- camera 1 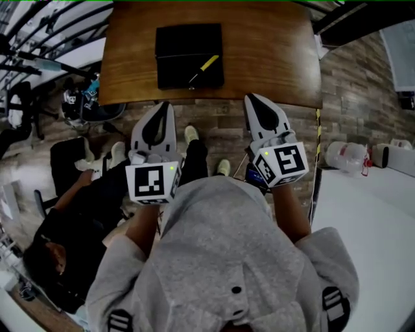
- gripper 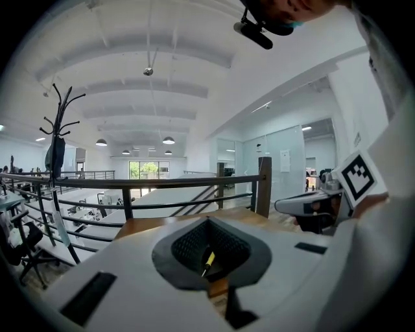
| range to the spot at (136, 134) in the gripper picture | 504 centimeters. |
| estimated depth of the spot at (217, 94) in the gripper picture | 252 centimeters. |
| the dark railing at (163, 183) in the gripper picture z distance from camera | 79 centimeters. |
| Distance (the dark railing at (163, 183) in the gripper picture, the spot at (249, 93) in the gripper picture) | 195 centimeters. |
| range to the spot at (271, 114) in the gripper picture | 284 centimeters. |
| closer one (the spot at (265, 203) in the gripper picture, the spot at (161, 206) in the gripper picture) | The spot at (161, 206) in the gripper picture. |
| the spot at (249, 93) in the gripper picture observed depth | 142 centimeters. |
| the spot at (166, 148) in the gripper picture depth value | 600 centimeters. |
